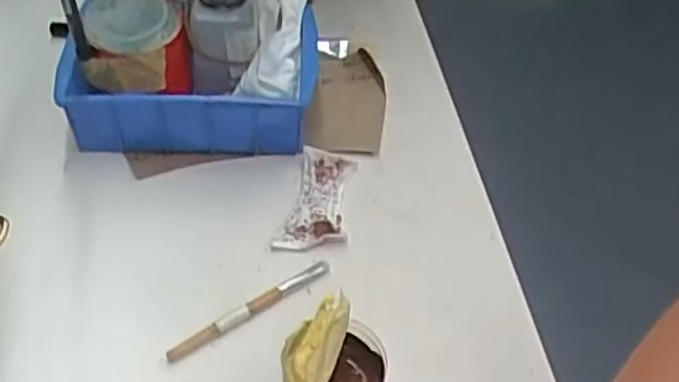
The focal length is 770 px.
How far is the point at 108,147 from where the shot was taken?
63.5cm

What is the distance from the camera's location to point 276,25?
2.124 ft

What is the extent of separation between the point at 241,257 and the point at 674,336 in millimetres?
335

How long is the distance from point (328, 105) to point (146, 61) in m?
0.172

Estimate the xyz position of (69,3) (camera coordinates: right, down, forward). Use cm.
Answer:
(-19.5, -13.6, 55.2)

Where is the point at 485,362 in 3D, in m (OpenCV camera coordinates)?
(0.100, 0.118, 0.525)

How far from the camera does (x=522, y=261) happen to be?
557 mm

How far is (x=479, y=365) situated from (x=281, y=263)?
15.9cm

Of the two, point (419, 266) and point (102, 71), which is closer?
point (419, 266)

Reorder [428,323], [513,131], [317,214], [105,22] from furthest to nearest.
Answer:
1. [105,22]
2. [317,214]
3. [428,323]
4. [513,131]

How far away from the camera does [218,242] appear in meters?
0.586

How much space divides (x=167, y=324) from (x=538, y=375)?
0.850 feet

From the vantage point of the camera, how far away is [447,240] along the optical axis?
584 millimetres

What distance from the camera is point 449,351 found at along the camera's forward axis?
52.6 cm

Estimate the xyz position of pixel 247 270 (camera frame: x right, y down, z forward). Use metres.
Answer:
(-0.069, 0.059, 0.573)

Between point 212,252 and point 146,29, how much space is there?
8.35 inches

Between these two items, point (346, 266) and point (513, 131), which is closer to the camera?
point (513, 131)

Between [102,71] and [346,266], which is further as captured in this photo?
[102,71]

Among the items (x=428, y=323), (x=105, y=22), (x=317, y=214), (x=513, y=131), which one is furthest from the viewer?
(x=105, y=22)

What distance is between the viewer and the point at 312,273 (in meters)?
0.553

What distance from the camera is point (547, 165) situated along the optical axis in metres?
0.476

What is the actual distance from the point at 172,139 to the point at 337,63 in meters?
0.173

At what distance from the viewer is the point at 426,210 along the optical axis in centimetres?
58.6
